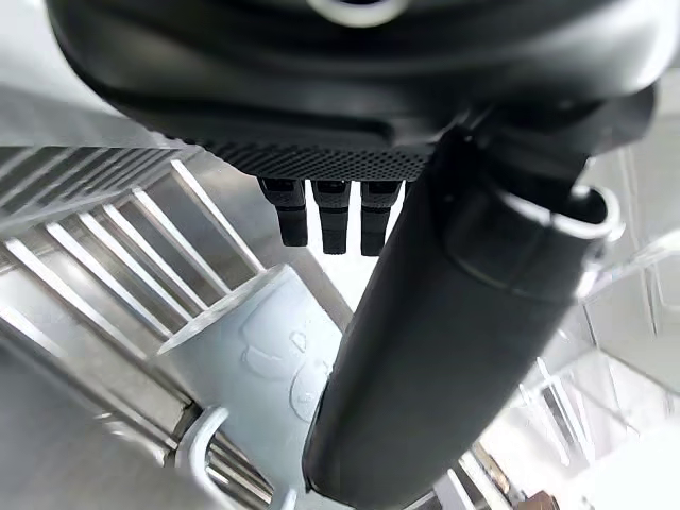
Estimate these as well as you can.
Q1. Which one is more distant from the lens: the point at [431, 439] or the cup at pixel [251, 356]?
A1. the cup at pixel [251, 356]

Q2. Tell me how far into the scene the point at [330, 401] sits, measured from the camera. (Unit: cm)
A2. about 7.5 cm

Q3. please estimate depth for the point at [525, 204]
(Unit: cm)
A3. about 4.4 cm

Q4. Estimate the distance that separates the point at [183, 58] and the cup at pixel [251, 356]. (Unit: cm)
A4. about 12.0 cm

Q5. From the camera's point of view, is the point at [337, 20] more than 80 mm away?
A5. no

